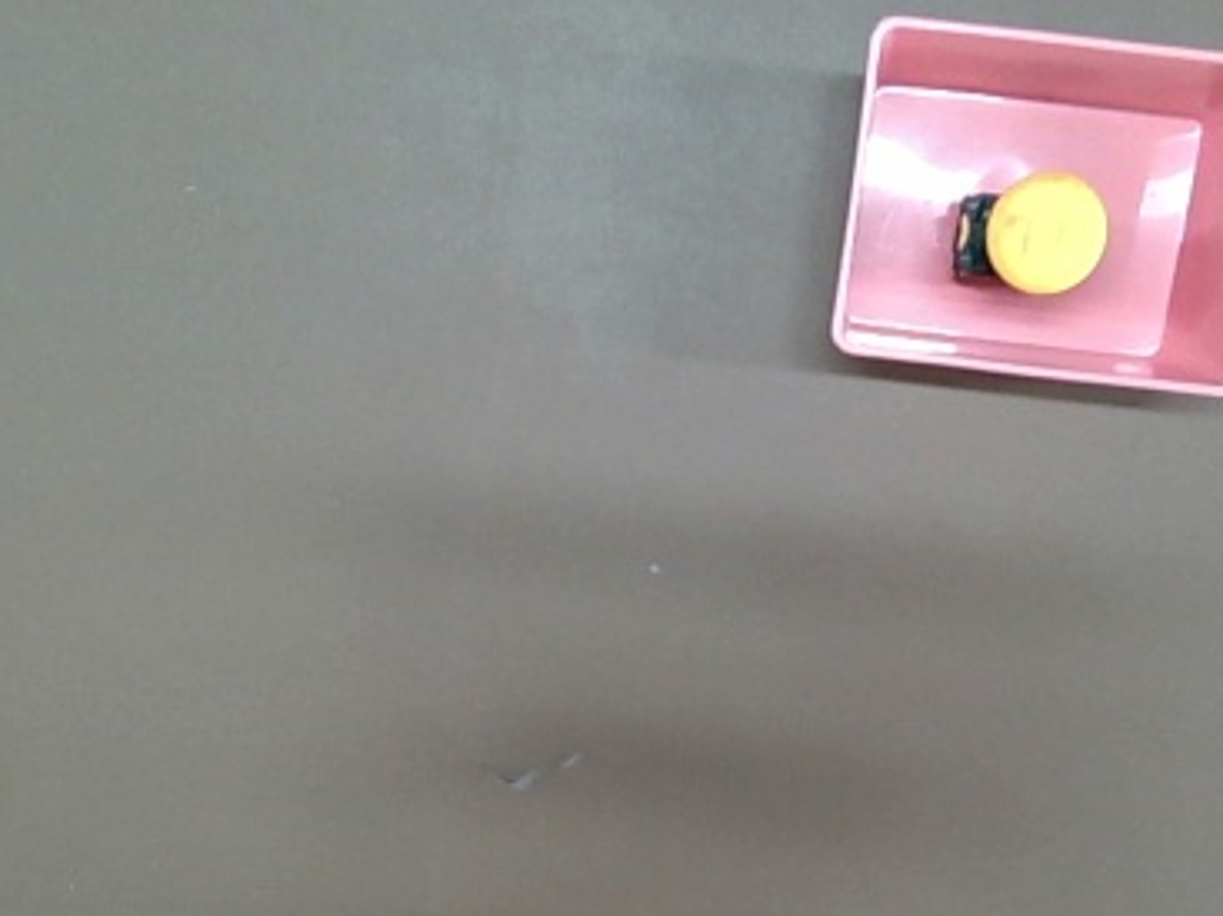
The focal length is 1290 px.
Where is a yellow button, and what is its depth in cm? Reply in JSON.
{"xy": [1048, 214], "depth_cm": 41.7}
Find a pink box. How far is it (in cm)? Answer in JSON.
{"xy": [1181, 138], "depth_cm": 48.7}
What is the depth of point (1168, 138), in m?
0.488
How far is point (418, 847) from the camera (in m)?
0.575
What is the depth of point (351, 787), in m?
0.569
